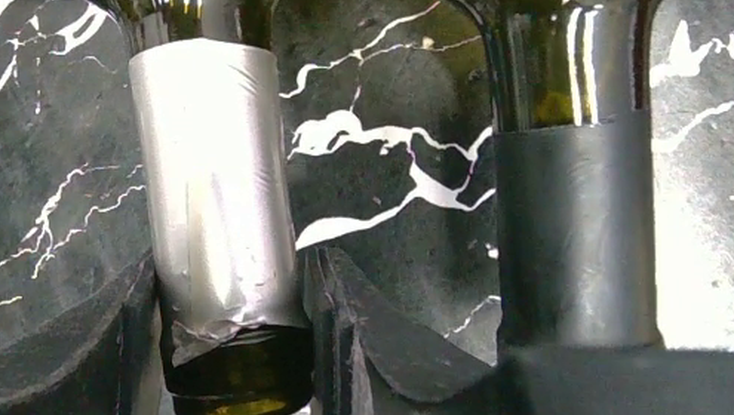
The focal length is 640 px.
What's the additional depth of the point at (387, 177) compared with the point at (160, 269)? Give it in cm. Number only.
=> 6.8
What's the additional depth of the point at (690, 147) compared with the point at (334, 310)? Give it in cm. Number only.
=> 7.4
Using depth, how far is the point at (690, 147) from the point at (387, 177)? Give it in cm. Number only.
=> 7.8
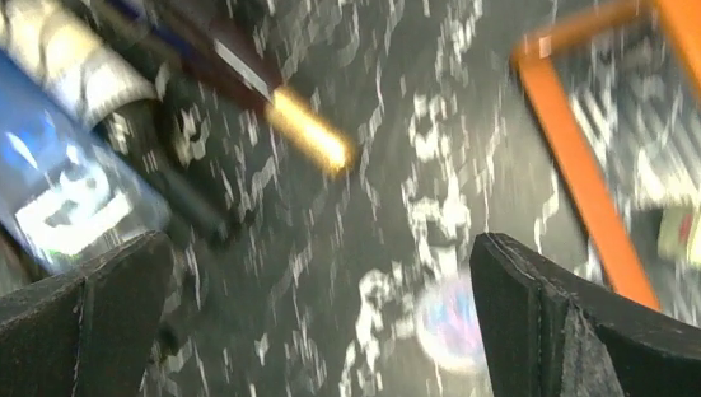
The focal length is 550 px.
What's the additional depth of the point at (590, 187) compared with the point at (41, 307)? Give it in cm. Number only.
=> 25.6
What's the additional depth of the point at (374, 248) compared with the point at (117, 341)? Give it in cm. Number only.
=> 28.8
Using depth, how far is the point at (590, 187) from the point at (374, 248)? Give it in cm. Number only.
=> 15.2
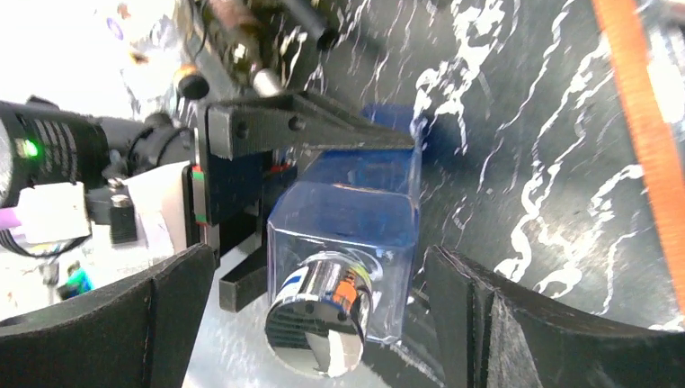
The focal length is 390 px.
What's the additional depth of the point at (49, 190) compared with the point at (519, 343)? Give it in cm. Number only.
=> 6.1
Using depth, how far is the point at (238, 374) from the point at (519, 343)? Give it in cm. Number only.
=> 69.3
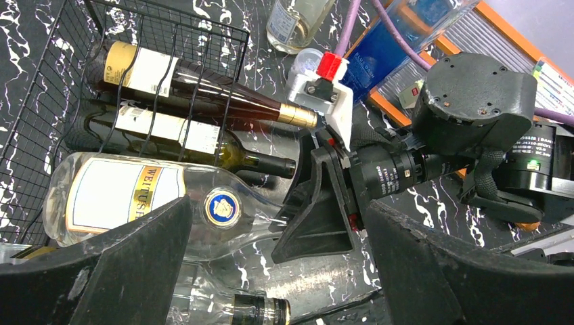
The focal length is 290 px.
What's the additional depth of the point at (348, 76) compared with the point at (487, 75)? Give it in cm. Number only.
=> 23.6
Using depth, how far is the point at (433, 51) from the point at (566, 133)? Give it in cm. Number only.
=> 46.1
